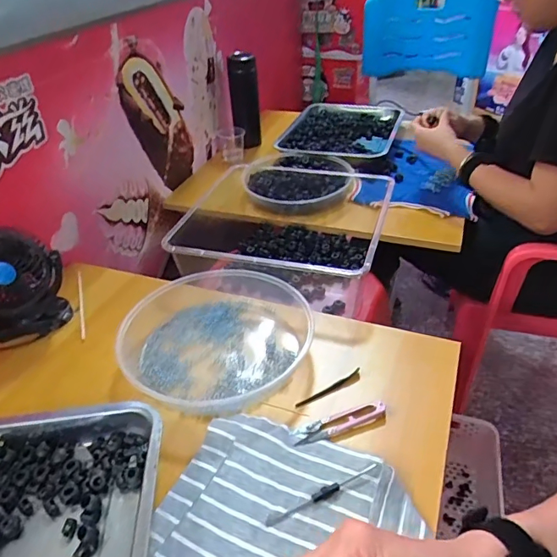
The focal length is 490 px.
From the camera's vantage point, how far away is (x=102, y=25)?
74.1cm

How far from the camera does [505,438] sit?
1091mm

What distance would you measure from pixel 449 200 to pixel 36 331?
0.757 meters

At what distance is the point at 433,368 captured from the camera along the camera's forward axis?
571 mm

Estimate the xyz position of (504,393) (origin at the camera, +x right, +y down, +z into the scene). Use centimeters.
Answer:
(55.2, 28.0, 118.5)

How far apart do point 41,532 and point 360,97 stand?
6.519ft

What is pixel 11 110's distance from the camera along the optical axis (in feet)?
2.083

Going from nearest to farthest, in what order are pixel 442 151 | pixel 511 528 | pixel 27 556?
pixel 511 528, pixel 27 556, pixel 442 151

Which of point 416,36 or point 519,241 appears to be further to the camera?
point 416,36

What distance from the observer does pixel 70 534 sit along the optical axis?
0.419 meters

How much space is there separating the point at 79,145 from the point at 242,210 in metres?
0.319

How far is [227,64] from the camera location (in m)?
1.104

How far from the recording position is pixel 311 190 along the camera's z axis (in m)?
0.992

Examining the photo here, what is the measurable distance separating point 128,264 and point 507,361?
100.6 cm

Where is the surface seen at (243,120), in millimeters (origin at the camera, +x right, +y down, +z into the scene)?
(-87, -390, 1198)

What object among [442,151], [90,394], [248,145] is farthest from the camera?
[248,145]

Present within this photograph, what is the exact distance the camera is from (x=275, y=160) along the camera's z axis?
1053 mm

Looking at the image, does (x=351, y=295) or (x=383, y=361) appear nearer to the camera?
(x=383, y=361)

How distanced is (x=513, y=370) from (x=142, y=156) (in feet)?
3.408

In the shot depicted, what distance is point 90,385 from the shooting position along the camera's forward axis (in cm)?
57.2

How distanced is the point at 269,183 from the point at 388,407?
59.4cm

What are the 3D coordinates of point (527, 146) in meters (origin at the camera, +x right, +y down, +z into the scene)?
(0.438, -0.233, 0.853)

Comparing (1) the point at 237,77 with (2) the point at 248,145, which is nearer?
(1) the point at 237,77
